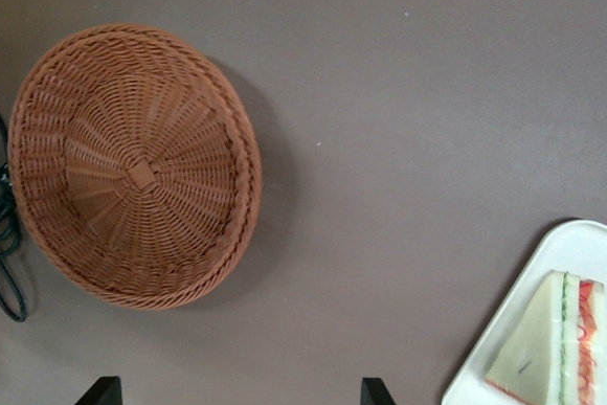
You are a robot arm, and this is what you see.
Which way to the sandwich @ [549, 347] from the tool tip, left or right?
Right.
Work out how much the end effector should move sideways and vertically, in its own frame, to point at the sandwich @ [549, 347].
Right 263 mm; down 66 mm.
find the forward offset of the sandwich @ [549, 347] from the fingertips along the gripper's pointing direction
193 mm.
